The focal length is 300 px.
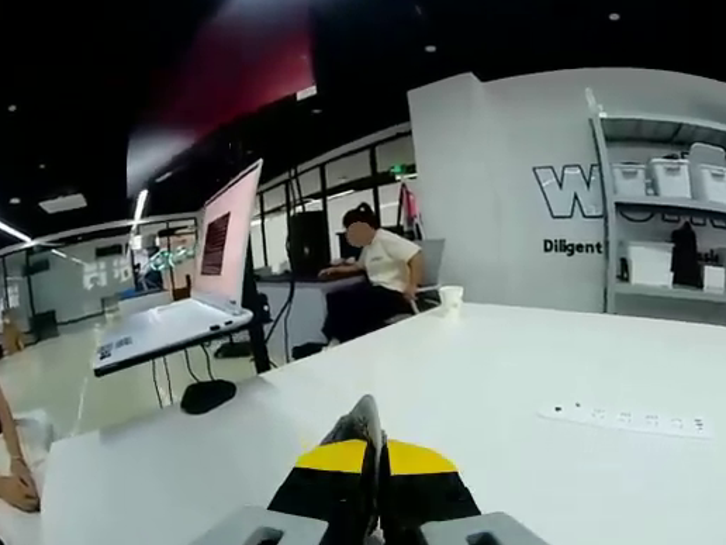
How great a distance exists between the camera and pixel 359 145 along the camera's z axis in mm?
4009

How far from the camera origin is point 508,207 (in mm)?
2312

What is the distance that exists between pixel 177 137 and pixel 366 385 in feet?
1.86

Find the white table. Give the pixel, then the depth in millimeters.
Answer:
(493, 417), 308 millimeters

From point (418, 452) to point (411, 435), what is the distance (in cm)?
24.6

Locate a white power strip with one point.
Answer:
(626, 418)

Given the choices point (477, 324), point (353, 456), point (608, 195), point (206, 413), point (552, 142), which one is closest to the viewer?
point (353, 456)

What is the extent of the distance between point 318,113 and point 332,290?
2.33 m

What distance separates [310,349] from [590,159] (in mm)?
2688

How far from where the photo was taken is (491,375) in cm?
42.6

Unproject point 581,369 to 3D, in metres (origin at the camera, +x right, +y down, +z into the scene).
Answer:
(0.369, 0.153, 0.381)

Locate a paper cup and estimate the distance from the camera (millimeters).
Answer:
(452, 297), 807 millimeters

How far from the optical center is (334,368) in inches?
20.57

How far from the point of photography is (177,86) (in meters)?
0.44

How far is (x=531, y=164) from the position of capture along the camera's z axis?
212.8 cm

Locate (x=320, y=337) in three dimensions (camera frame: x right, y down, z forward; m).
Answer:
(-0.312, 0.466, 2.101)

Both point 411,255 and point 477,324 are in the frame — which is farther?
point 411,255

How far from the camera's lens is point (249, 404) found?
39.2 cm

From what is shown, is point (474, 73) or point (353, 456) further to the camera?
point (474, 73)

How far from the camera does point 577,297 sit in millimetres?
1998
